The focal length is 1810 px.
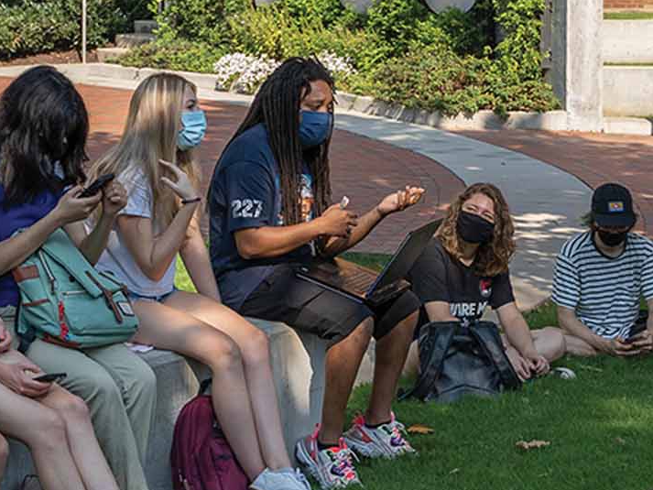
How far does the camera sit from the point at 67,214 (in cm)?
608

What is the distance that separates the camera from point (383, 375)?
24.8 ft

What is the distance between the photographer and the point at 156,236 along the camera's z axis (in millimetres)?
6960

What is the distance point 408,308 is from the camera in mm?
7687

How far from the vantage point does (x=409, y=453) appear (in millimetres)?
7501

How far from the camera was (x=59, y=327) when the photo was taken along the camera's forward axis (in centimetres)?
630

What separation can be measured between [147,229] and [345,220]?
0.81m

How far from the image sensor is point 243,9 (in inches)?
925

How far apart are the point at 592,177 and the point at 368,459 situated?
8.73 m

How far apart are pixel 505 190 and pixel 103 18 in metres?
12.3

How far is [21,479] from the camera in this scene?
602 centimetres

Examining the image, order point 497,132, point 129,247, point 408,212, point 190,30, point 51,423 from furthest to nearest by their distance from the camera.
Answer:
point 190,30 > point 497,132 > point 408,212 > point 129,247 > point 51,423

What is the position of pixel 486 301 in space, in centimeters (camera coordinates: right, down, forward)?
(77, 27, 867)

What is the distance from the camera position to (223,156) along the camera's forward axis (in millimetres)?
7454

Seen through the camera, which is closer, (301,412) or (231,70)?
(301,412)

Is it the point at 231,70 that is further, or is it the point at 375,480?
the point at 231,70

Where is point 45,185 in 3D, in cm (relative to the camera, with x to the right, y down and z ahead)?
(-100, -21, 643)

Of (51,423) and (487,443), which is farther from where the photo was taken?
(487,443)

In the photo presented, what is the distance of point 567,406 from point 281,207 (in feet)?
5.94

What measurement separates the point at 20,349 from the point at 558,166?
10605 mm

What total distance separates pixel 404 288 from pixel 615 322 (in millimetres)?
1930

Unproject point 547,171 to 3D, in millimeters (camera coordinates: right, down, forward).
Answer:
(1922, -634, 15867)

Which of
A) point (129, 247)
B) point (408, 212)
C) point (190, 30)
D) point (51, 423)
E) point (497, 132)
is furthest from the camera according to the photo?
point (190, 30)
